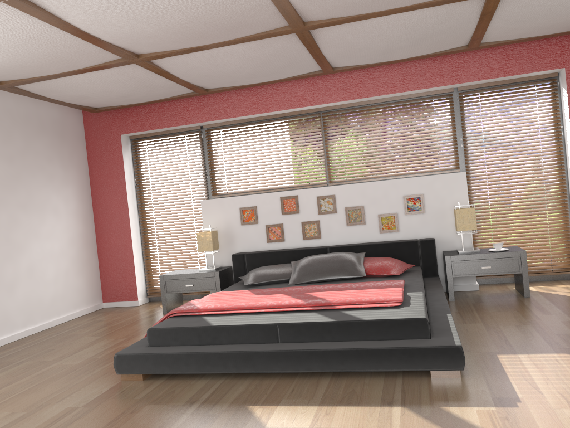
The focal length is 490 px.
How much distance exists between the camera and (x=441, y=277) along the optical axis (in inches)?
199

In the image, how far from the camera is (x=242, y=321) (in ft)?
10.7

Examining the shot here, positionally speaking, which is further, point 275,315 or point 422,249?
point 422,249

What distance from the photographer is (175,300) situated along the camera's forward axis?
219 inches

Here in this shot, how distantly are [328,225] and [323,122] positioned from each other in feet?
3.92

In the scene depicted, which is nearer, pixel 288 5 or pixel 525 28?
pixel 288 5

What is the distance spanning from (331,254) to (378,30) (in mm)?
2010

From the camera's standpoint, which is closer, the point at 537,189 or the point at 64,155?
the point at 537,189

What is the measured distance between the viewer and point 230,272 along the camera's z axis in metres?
5.50

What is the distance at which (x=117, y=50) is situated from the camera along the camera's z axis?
3814 mm

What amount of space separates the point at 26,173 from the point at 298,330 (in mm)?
3657

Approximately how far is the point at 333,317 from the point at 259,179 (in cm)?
300

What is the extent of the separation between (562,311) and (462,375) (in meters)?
1.62

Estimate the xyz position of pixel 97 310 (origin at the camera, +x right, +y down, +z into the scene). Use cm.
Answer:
(-230, 117, 603)

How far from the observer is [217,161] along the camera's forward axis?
591 cm

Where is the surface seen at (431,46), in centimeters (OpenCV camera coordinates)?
(133, -151, 447)

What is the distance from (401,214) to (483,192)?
906mm

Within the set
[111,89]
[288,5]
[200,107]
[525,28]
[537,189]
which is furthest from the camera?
[200,107]

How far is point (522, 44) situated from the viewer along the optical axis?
487 cm

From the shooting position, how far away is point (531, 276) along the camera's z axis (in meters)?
5.13

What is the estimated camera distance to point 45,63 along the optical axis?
384 cm

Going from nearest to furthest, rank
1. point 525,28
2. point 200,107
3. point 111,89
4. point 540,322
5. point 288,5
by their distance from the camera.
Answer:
point 288,5, point 540,322, point 525,28, point 111,89, point 200,107

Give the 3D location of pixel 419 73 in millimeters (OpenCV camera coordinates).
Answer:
(1397, -1455, 5130)
